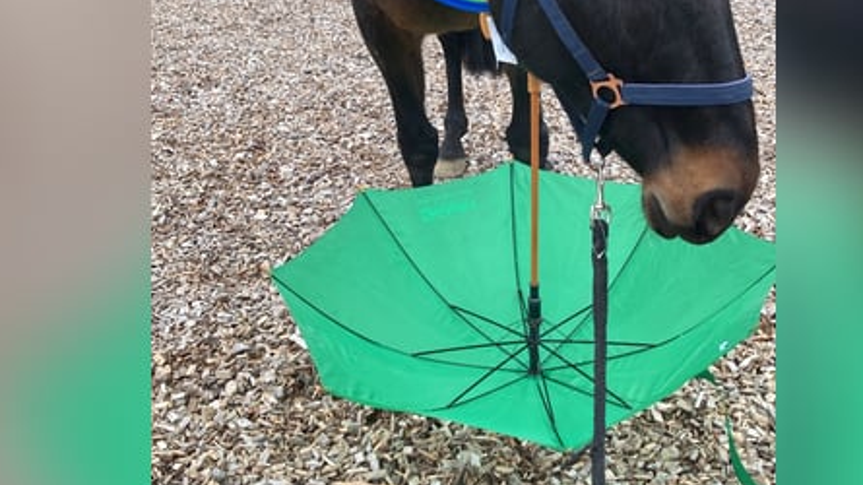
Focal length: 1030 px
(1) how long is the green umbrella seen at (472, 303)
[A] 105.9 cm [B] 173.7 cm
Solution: [A]
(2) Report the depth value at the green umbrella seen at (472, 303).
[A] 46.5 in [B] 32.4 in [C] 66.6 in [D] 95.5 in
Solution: [D]
